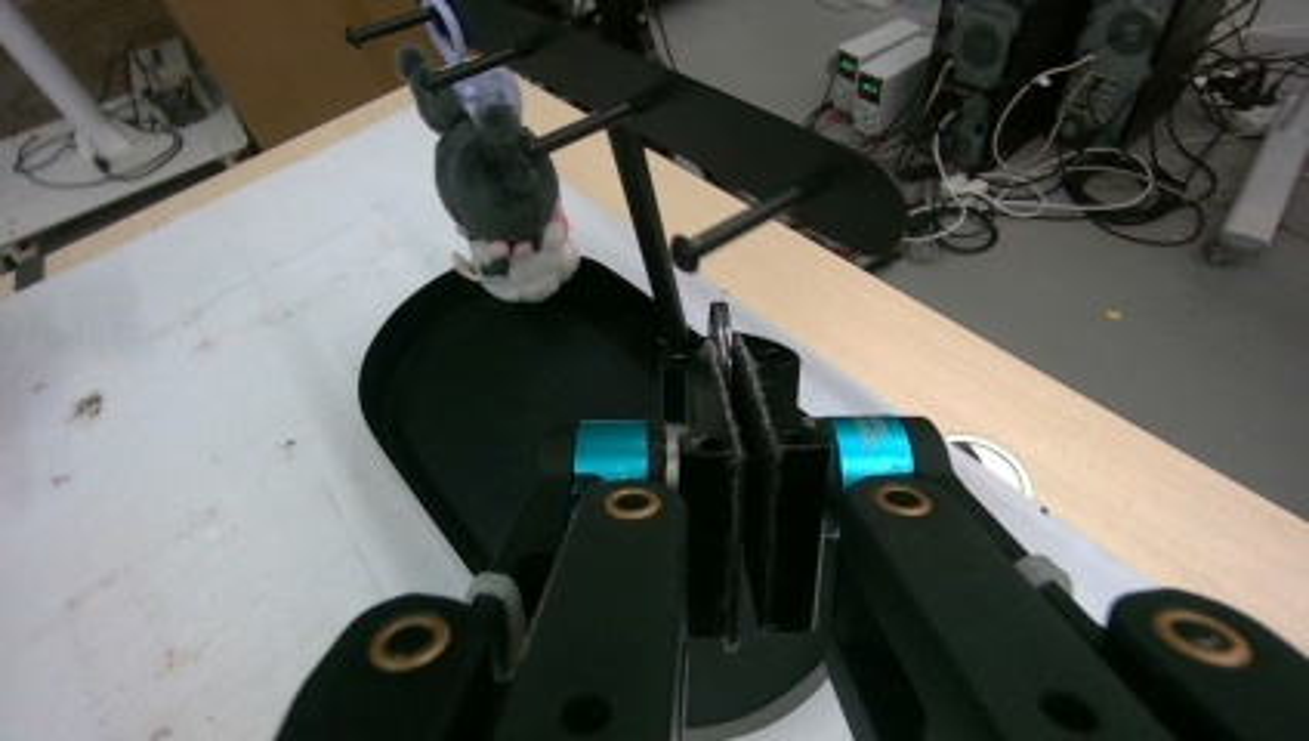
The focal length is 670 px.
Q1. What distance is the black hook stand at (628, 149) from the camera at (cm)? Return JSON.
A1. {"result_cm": 24.4}

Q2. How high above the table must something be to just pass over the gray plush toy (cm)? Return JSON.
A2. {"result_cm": 14.8}

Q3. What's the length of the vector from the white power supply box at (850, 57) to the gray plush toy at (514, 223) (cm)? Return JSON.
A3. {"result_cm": 153.2}

